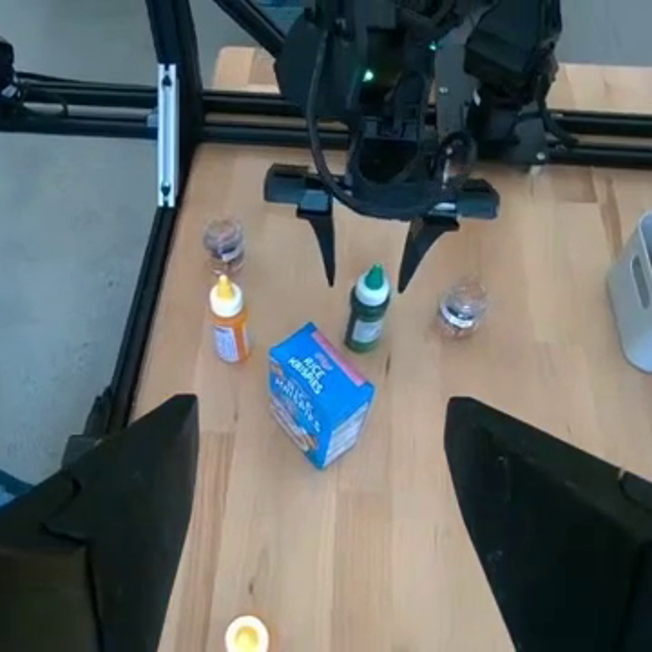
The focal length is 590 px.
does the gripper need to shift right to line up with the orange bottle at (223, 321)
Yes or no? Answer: no
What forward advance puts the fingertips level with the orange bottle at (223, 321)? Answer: roughly 38.1 cm
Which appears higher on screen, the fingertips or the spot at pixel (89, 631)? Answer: the fingertips
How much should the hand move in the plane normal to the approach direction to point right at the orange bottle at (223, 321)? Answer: left by 5.4 cm, down by 12.3 cm
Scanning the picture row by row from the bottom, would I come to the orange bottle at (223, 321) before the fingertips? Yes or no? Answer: no
